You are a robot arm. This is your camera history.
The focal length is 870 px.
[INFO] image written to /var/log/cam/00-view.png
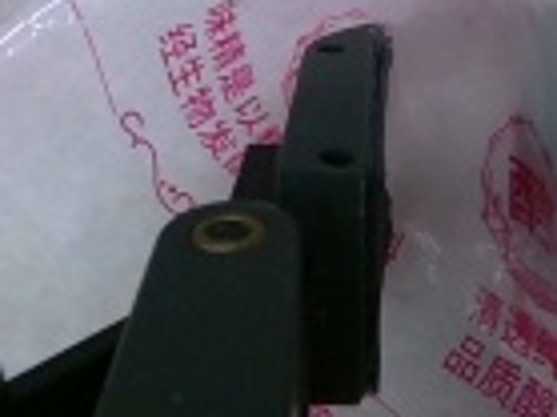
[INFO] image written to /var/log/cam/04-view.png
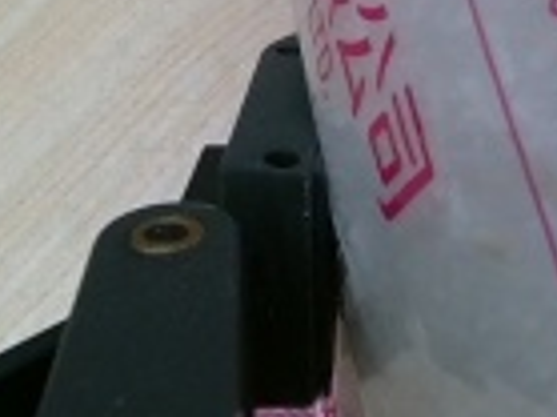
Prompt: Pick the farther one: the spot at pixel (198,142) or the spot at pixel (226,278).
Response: In this photo, of the spot at pixel (198,142) and the spot at pixel (226,278), the more distant one is the spot at pixel (198,142).

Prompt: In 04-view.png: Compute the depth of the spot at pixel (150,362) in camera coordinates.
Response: The z-distance from the camera to the spot at pixel (150,362) is 5 centimetres.

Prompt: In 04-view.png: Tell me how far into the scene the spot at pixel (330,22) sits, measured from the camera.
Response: The camera is separated from the spot at pixel (330,22) by 7 centimetres.

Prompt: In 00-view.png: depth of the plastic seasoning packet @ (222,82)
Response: From the lens, the plastic seasoning packet @ (222,82) is about 12 centimetres away.

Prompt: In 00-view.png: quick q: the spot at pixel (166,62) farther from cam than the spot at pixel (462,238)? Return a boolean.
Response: True

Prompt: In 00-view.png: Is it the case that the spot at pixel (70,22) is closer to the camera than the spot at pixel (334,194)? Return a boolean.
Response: False

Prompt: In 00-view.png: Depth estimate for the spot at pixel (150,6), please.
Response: The estimated depth of the spot at pixel (150,6) from the camera is 13 centimetres.

